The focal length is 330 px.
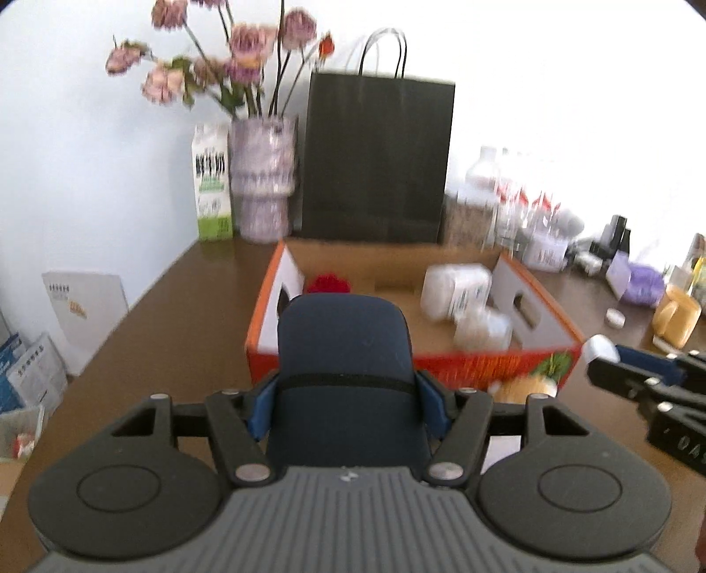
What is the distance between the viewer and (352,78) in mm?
476

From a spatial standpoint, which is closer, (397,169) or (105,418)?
(105,418)

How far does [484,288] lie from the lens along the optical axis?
404 millimetres

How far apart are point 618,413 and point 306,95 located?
0.721 m

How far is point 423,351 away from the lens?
369mm

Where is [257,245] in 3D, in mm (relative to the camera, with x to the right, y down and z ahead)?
(-177, -94, 603)

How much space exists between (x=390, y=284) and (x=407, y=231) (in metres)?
0.162

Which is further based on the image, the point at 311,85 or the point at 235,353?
the point at 311,85

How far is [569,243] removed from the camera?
0.654m

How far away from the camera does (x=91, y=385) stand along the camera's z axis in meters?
0.272

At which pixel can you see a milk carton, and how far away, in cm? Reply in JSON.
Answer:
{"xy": [213, 190], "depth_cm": 57.6}

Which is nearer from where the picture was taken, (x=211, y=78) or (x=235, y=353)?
(x=235, y=353)

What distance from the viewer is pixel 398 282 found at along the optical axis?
0.478 metres

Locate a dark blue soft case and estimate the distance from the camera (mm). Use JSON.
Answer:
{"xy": [344, 344], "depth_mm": 140}

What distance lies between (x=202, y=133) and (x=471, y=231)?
55.1 cm

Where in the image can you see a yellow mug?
[677,320]

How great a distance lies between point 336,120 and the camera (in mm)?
508

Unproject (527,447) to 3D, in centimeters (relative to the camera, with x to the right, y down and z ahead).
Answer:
(4.1, 3.5, 6.3)

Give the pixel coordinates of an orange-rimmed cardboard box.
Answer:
(543, 291)

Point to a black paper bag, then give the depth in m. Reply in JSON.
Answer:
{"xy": [380, 159], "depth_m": 0.537}

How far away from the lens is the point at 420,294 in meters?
0.473

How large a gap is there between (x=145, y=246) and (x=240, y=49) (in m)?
0.588
